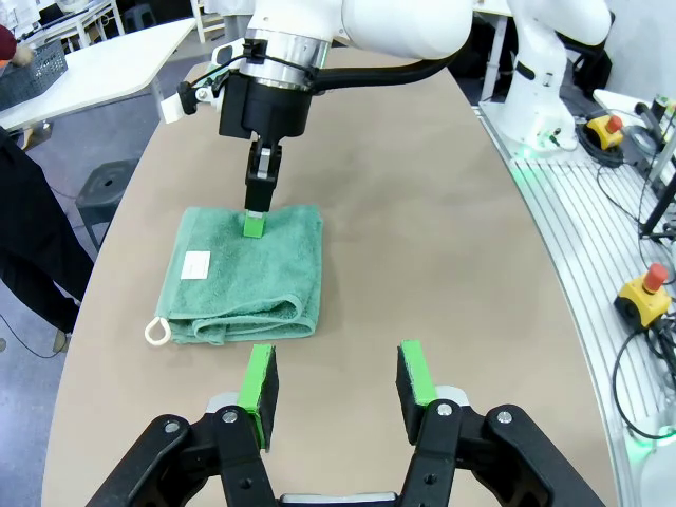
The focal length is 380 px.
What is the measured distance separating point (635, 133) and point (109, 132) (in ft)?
9.636

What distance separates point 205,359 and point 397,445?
208mm

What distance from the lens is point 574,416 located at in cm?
31.4

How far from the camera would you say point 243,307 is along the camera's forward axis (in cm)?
37.1

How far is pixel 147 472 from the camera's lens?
0.252 ft

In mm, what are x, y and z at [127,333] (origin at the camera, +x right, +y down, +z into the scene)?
(-240, 84, 390)

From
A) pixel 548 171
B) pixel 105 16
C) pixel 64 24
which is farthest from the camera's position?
pixel 105 16

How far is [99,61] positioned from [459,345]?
132.2cm

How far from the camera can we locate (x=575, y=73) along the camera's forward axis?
250.5 cm

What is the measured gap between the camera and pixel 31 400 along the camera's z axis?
116.2cm

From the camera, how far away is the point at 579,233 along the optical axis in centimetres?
64.4

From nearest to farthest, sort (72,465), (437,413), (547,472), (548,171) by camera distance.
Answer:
(547,472) → (437,413) → (72,465) → (548,171)

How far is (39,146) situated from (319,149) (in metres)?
3.061

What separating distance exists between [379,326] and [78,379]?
0.347 m

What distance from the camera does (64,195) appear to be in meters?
1.918

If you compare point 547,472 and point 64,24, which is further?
point 64,24

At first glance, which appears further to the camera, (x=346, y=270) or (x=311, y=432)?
(x=346, y=270)

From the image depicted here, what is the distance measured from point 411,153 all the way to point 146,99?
9.104 feet

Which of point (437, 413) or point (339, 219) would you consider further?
point (339, 219)

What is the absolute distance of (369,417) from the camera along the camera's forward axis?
33.4 centimetres

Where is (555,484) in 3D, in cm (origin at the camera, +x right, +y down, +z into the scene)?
(5.1, 5.3, 6.9)

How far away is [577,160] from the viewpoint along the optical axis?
77.7cm

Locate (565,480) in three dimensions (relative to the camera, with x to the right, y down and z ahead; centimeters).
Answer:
(5.5, 5.3, 6.9)
